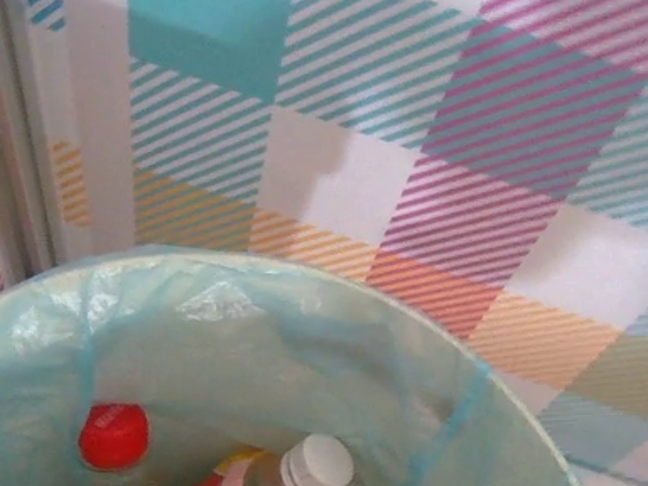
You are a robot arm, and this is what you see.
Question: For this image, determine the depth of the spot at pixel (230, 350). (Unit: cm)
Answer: About 27.9 centimeters from the camera.

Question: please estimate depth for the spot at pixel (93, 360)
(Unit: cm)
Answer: Roughly 26.0 centimeters from the viewpoint.

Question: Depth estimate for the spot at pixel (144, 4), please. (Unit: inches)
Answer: It's about 14.1 inches away.

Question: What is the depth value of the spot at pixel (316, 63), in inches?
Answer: About 14.1 inches.

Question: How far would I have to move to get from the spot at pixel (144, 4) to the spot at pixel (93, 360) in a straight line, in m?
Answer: About 0.199 meters apart.

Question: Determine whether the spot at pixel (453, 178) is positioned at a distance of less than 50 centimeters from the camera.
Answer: yes

